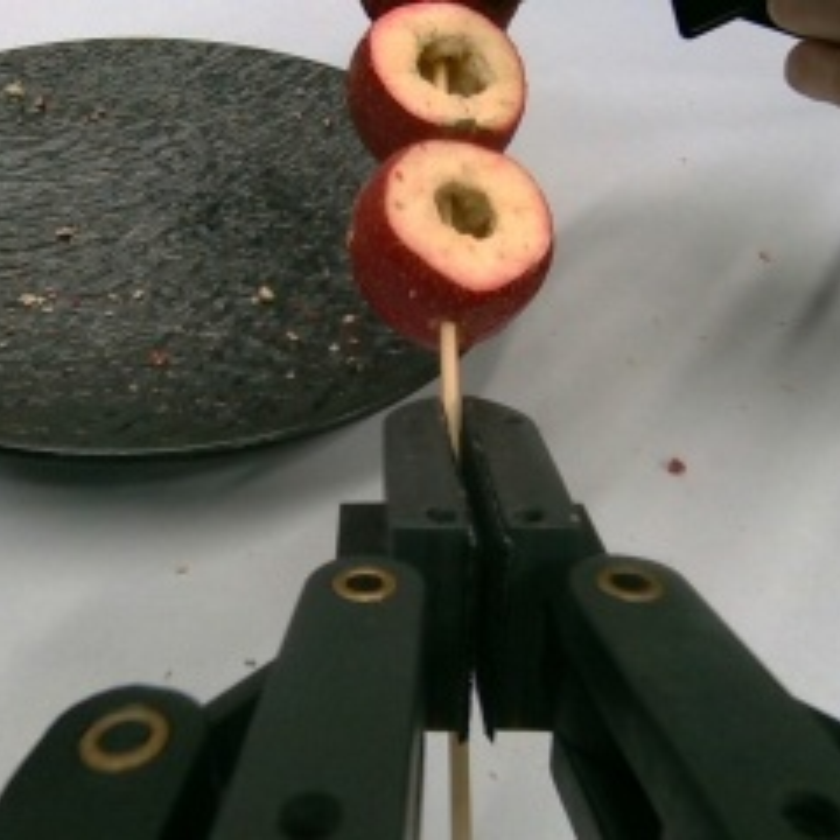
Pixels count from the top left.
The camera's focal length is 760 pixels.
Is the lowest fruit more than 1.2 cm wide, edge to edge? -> yes
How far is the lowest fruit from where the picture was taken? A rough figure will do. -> about 9 cm
